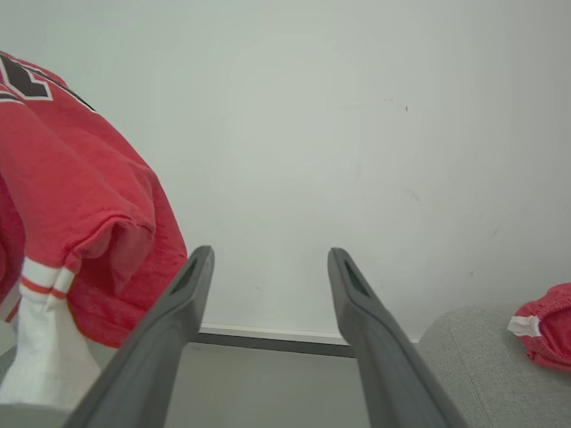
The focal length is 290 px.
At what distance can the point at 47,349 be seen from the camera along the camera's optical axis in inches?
5.24

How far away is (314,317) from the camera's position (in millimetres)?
723

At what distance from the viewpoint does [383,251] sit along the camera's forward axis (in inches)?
24.97

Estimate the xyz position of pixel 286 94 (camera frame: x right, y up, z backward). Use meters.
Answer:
(0.002, 0.229, -0.574)

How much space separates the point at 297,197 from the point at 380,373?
22.67 inches

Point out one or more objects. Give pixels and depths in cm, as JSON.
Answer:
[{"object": "jersey", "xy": [73, 197], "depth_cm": 14.8}]

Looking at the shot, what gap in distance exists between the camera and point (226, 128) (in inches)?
24.29

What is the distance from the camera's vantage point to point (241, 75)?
580 millimetres

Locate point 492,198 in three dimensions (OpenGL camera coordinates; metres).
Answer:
(0.394, 0.029, -0.558)

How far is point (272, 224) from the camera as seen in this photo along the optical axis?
0.663 m

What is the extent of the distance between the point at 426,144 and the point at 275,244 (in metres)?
0.372

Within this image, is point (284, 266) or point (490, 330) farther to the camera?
point (284, 266)

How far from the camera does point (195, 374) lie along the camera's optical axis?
718mm

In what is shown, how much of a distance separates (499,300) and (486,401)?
1.445 feet

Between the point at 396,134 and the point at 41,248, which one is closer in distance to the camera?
the point at 41,248

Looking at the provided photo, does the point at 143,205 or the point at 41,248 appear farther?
the point at 143,205

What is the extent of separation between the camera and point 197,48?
0.580 meters

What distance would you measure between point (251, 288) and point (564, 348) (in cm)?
59.5
